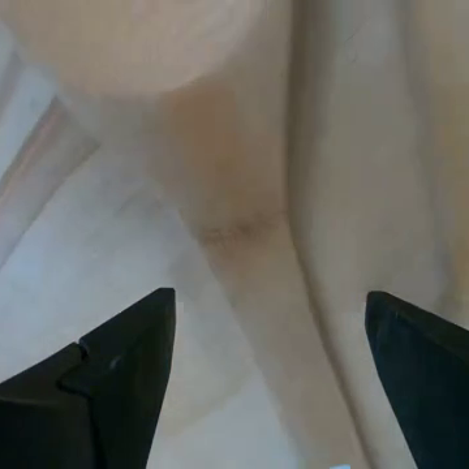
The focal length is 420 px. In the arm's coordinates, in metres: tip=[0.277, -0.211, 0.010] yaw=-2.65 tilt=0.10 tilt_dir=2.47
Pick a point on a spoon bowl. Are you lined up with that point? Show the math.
Spoon bowl: at (134, 38)
Spot straight below the gripper: (265, 302)
Error right in the image ≈ -0.028 m
Error up in the image ≈ 0.064 m
Image right, in the arm's axes = (cos(yaw), sin(yaw)) = (cos(-2.65), sin(-2.65)) = (-0.882, -0.472)
Image up, in the arm's axes = (-sin(yaw), cos(yaw)) = (0.472, -0.882)
Move = error right * image right + error up * image up = -0.028 * (-0.882, -0.472) + 0.064 * (0.472, -0.882) = (0.055, -0.043) m
Goal = tip + move = (0.277, -0.211) + (0.055, -0.043) = (0.332, -0.254) m
Distance to move = sqrt(0.055^2 + (-0.043)^2) = 0.070 m
Lined up (within 0.02 m)? 0.070 >= 0.02, so no
